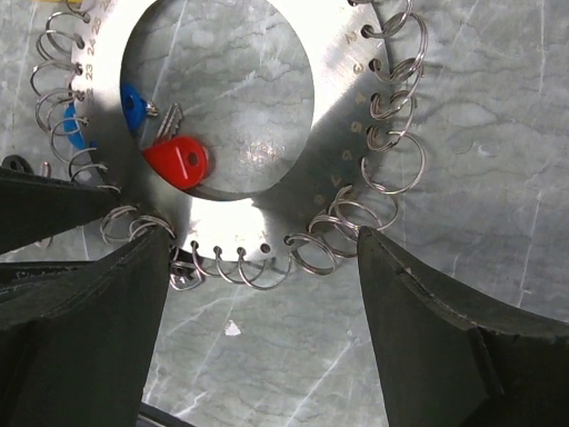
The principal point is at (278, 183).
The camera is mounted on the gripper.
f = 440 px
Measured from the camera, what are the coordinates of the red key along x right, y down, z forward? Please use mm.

[-42, -11, 185]

